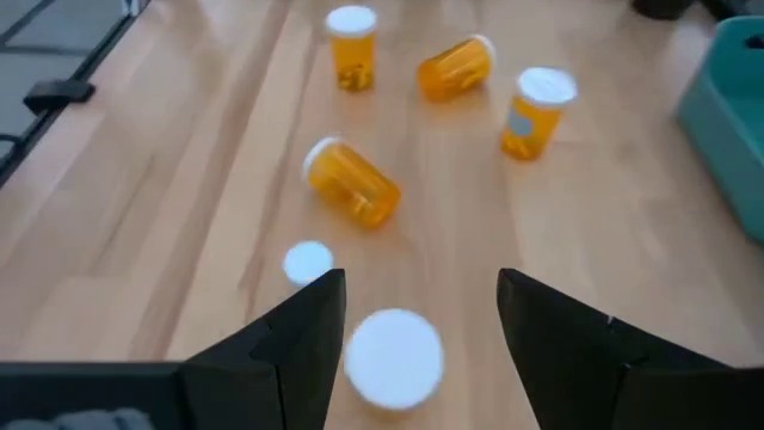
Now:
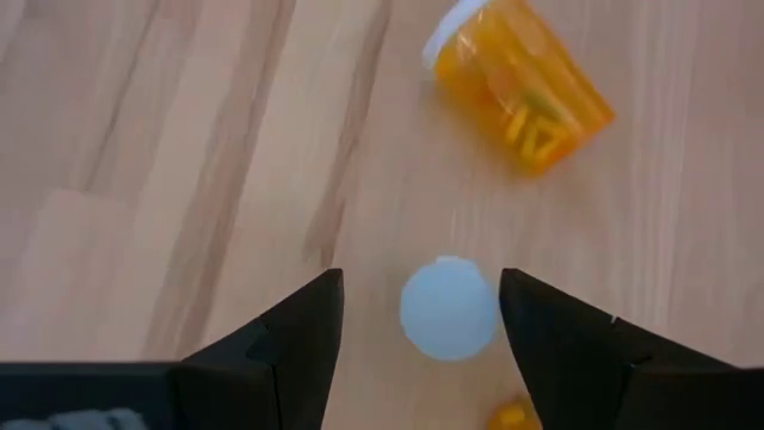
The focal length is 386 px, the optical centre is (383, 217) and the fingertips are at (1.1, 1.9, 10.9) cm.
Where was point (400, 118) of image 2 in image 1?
[295, 212]
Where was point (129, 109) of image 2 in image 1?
[125, 227]
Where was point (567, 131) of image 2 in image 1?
[383, 205]
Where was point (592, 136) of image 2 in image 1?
[395, 205]
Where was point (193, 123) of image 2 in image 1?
[168, 229]
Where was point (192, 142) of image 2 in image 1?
[167, 240]
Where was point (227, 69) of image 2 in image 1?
[191, 198]
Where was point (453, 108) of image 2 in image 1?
[324, 202]
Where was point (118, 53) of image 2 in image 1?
[120, 199]
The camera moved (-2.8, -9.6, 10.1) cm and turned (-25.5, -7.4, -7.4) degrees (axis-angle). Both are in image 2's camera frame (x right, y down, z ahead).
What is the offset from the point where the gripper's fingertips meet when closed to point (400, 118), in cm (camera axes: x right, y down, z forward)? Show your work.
In image 1: (295, 212)
Lens distortion: small
Corrected for the turn = (295, 212) rotated by (25.5, 7.4, 7.4) degrees = (353, 19)
Disparity in y = 19 - 118 = -99 px
Pixels from centre = 19 - 217 = -198 px
Depth = (focal length * move down - pixels from centre * move ahead) / disparity = (386 * (-9.6) - (-198) * 10.1) / (-99) = (-3705.6 - (-1999.8)) / (-99) = -1705.8 / (-99) = 17.2 cm
Right of the camera = (x - centre x) * depth / focal length = (400 - 383) * 17.2 / 386 = 0.8 cm
Down from the camera = (y - centre y) * depth / focal length = (118 - 217) * 17.2 / 386 = -4.4 cm
Offset = (right, down, depth) - fingertips = (0.8, -4.4, 17.2) - (1.1, 1.9, 10.9) = (-0.3, -6.3, 6.3) cm
Is that point where the fingertips would close? no
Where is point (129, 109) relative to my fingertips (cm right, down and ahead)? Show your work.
In image 1: (125, 227)
Lens distortion: small
Corrected for the turn = (125, 227) rotated by (25.5, 7.4, 7.4) degrees = (181, 19)
Disparity in y = 19 - 109 = -90 px
Pixels from centre = 19 - 217 = -198 px
Depth = (focal length * move down - pixels from centre * move ahead) / disparity = (386 * (-9.6) - (-198) * 10.1) / (-90) = (-3705.6 - (-1999.8)) / (-90) = -1705.8 / (-90) = 19.0 cm
Right of the camera = (x - centre x) * depth / focal length = (129 - 383) * 19.0 / 386 = -12.5 cm
Down from the camera = (y - centre y) * depth / focal length = (109 - 217) * 19.0 / 386 = -5.3 cm
Offset = (right, down, depth) - fingertips = (-12.5, -5.3, 19.0) - (1.1, 1.9, 10.9) = (-13.6, -7.2, 8.1) cm
Is that point where the fingertips would close? no
